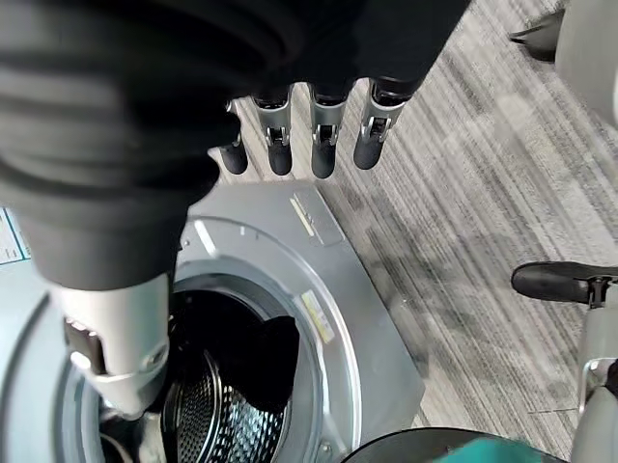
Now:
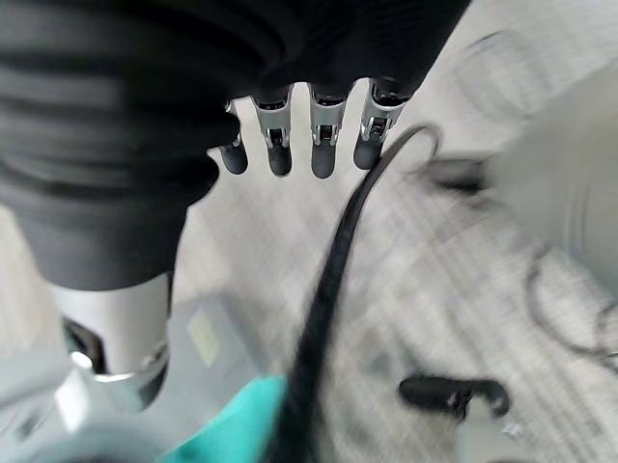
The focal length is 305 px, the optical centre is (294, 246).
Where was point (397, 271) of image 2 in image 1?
[525, 143]
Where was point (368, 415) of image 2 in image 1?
[469, 303]
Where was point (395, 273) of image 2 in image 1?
[522, 146]
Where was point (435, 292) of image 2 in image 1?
[574, 166]
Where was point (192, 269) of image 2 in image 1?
hidden
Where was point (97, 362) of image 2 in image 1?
on the gripper
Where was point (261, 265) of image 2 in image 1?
hidden
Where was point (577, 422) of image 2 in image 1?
out of view
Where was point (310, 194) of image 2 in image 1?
hidden
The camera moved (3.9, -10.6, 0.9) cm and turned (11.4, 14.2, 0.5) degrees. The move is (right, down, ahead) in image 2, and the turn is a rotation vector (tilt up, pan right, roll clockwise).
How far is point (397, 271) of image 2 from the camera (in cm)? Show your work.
In image 1: (525, 143)
Lens distortion: small
With the camera's turn undone = (525, 143) rotated by (-11.4, -14.2, -0.5) degrees = (416, 215)
Disparity in y = 215 - 271 = -56 px
Pixels from centre = 215 - 246 = -31 px
Depth = (focal length * move down - pixels from centre * move ahead) / disparity = (305 * (-10.6) - (-31) * 0.9) / (-56) = (-3233 - (-27.9)) / (-56) = -3205.1 / (-56) = 57.2 cm
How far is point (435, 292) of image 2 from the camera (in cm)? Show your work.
In image 1: (574, 166)
Lens distortion: small
With the camera's turn undone = (574, 166) rotated by (-11.4, -14.2, -0.5) degrees = (453, 235)
Disparity in y = 235 - 292 = -57 px
Pixels from centre = 235 - 246 = -11 px
Depth = (focal length * move down - pixels from centre * move ahead) / disparity = (305 * (-10.6) - (-11) * 0.9) / (-57) = (-3233 - (-9.9)) / (-57) = -3223.1 / (-57) = 56.5 cm
